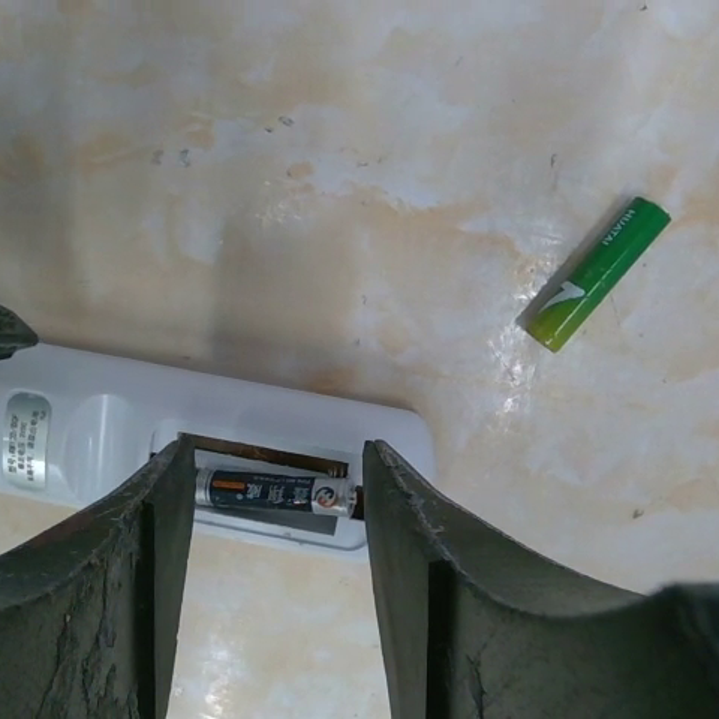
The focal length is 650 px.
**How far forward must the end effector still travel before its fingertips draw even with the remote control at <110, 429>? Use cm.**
Looks like 1.8 cm.

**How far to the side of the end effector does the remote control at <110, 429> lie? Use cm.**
That's 4.5 cm to the left.

